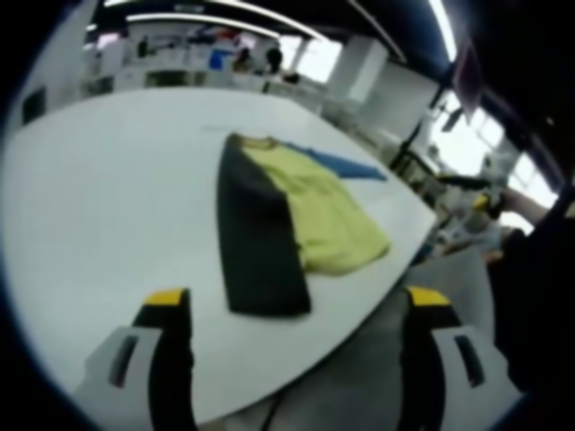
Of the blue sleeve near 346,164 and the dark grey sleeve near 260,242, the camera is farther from the blue sleeve.
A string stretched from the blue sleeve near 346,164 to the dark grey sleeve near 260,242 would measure 458 millimetres.
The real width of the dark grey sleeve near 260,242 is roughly 105 millimetres.
